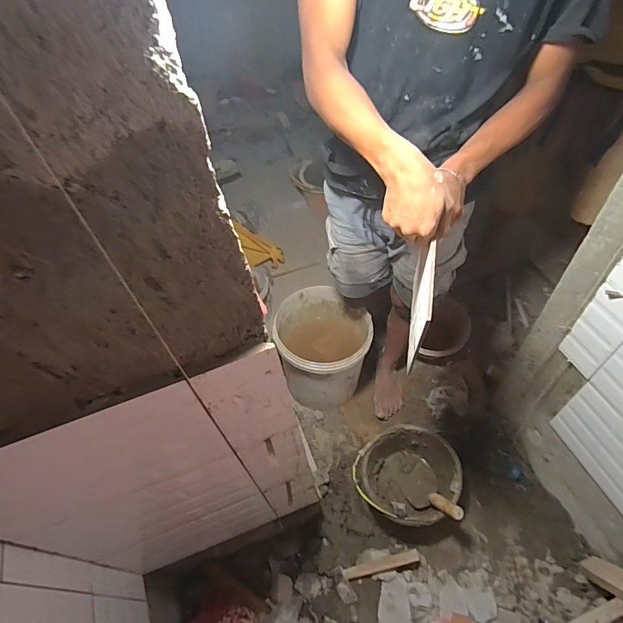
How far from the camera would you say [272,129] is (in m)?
2.60

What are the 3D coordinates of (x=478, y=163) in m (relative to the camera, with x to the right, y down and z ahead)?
(0.300, -0.266, 0.729)

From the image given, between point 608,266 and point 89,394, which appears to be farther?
point 608,266

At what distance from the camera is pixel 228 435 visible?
63.1cm

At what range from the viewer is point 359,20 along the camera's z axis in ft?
2.05

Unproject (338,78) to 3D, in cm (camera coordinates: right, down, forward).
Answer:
(4.1, -35.6, 62.2)

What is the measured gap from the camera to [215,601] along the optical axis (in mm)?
1247

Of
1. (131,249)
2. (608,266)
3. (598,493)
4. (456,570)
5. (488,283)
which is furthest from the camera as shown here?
(488,283)

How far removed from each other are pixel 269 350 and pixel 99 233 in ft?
0.82

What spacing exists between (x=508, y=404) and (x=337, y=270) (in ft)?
2.72

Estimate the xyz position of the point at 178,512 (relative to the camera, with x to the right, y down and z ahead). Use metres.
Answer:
(-0.272, 0.410, 0.831)

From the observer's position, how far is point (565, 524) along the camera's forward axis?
50.98 inches

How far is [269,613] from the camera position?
3.929 ft

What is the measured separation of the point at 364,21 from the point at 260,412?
0.62 metres

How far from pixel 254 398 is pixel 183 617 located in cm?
103.6

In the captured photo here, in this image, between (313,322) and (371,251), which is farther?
(313,322)

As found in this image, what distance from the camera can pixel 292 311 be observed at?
1441mm

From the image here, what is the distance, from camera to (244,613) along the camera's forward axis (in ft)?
3.87

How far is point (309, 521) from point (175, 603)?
455mm

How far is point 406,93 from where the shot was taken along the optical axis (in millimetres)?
679

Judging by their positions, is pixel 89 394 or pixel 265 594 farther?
pixel 265 594

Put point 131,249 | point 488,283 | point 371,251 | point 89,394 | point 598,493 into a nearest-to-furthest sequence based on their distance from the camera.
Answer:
point 131,249, point 89,394, point 371,251, point 598,493, point 488,283

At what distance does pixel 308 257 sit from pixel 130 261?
73.22 inches
